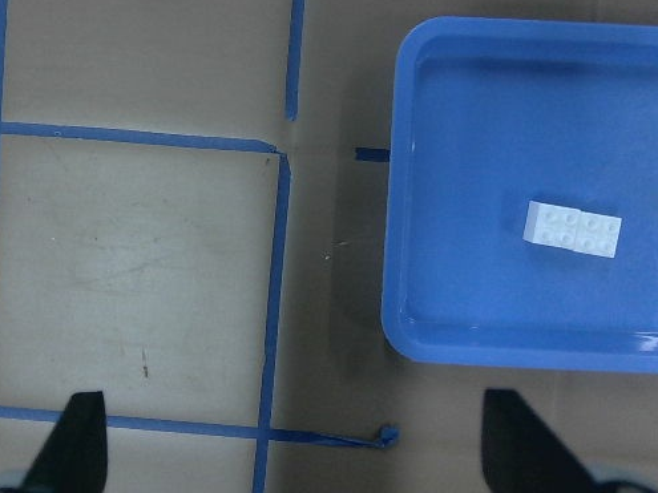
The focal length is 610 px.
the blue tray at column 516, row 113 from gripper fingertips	40.3 centimeters.
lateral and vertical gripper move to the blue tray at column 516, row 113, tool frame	20.1 centimeters right / 7.2 centimeters up.
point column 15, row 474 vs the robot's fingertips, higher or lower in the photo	Lower.
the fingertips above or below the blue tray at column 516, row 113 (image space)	Below.
